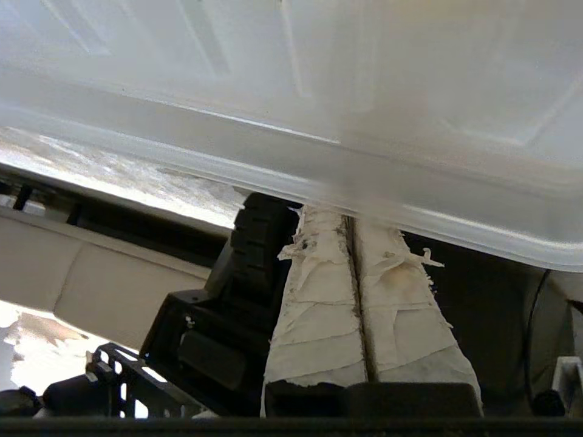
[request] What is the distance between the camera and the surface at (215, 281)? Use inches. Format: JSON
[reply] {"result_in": 19.5}
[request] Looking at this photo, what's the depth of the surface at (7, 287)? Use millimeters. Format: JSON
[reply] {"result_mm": 1258}
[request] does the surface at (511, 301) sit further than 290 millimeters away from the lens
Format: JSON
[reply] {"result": true}
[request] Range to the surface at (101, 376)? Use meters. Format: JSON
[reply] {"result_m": 0.643}
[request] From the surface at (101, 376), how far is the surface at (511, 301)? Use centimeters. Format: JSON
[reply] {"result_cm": 61.5}
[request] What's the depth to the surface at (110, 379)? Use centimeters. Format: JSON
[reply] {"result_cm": 62.8}
